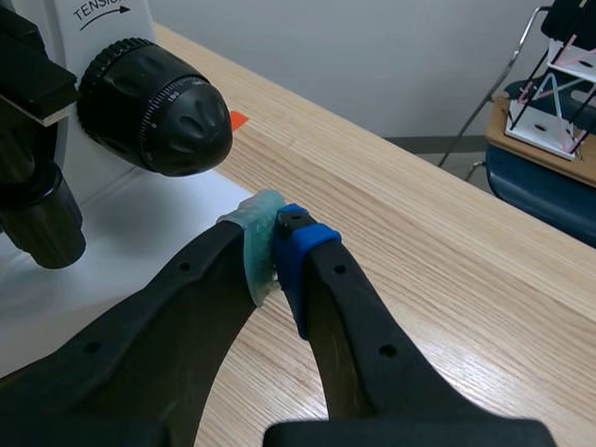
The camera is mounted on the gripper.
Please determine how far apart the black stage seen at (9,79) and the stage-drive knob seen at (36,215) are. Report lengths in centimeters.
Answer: 6 centimeters.
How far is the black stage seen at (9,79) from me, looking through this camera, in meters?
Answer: 0.10 meters.
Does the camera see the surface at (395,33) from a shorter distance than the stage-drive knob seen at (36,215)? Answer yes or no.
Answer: No.
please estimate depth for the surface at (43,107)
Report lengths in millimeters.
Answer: 103 millimeters.
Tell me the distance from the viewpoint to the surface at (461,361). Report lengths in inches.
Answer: 10 inches.
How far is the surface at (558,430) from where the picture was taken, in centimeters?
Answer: 24 centimeters.
